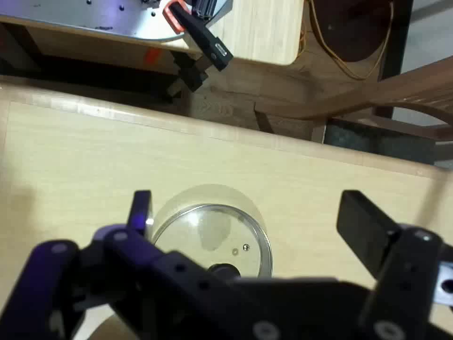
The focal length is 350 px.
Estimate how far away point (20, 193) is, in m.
0.486
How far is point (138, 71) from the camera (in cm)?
121.2
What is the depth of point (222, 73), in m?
1.428
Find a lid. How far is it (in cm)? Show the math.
Pixel: (211, 232)
Edge pixels: (162, 224), (270, 248)
Span in pixels = √((270 − 162)² + (248 − 224)²) = 111 px
Physical span ≈ 19.0 cm
Distance from the camera = focal length × physical span ÷ span in pixels = 350 × 19.0 ÷ 111 = 59.9 cm
